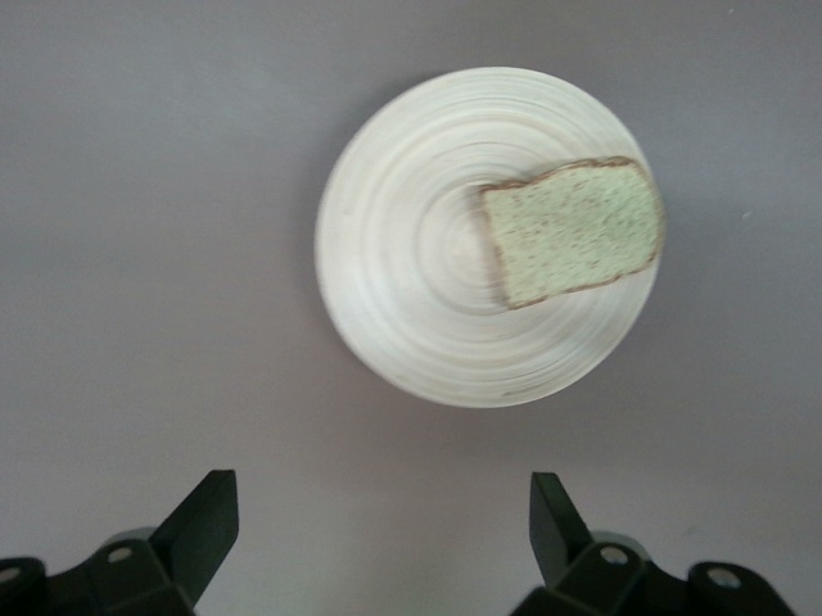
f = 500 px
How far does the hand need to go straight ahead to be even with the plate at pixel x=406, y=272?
Approximately 0.313 m.

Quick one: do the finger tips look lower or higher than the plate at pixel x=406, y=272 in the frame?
The finger tips are lower in the frame.

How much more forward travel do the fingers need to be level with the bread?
Close to 0.278 m.

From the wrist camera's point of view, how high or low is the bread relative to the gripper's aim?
Moving 0.113 m up aligns it.

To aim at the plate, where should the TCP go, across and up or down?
Move 0.002 m right and 0.074 m up.

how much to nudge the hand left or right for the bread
Probably 0.152 m right.

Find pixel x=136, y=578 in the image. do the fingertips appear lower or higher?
The fingertips are higher in the image.

